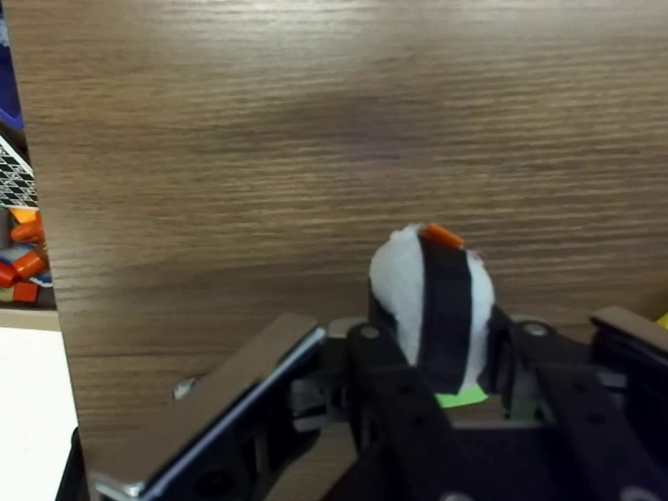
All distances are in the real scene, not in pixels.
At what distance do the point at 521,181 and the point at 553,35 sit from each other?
0.056 meters

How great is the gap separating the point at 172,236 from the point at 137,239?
0.60 inches

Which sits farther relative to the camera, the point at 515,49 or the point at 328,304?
the point at 328,304

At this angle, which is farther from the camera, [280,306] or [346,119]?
[280,306]

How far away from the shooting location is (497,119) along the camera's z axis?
202mm

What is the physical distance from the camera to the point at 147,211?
8.58 inches

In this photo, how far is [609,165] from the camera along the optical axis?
206 mm

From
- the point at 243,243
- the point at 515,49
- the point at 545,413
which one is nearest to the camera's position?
the point at 545,413

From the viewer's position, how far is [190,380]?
0.236 metres

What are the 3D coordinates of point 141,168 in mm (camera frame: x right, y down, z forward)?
(-80, -34, 213)

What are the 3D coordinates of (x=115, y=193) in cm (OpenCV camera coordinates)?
(-9.2, -2.4, 21.6)

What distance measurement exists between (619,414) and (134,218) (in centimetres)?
19.2

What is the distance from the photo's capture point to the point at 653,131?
0.661ft

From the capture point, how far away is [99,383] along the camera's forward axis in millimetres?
240

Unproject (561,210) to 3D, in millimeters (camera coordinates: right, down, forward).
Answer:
(94, -17, 211)

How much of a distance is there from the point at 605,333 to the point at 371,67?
130mm

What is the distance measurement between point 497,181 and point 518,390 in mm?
126

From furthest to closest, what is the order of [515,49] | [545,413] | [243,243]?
[243,243] → [515,49] → [545,413]

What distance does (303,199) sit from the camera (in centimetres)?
21.4

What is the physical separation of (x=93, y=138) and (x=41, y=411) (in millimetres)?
1053

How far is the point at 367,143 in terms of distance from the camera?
207 millimetres

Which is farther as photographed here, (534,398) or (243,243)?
(243,243)

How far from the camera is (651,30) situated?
192 mm
